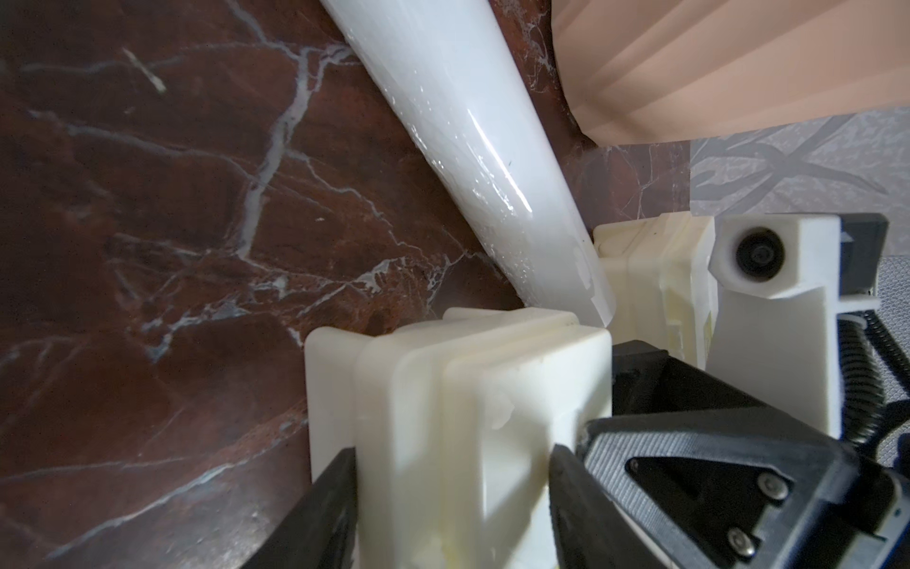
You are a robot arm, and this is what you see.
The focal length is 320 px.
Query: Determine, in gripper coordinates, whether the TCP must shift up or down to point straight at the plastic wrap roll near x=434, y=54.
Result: Up.
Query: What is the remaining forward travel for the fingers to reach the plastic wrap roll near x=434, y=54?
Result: Approx. 7.8 centimeters.
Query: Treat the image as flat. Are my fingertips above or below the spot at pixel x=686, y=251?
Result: Below.
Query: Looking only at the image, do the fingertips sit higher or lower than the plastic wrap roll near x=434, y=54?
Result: Lower.
